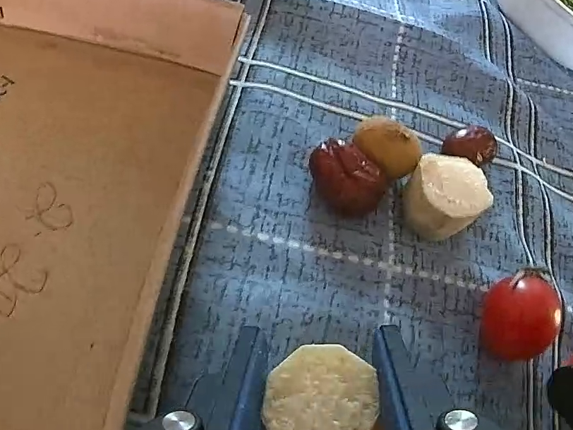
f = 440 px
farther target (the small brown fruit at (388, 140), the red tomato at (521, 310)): small brown fruit
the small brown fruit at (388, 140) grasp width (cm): 3
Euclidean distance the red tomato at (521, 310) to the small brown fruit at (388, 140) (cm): 8
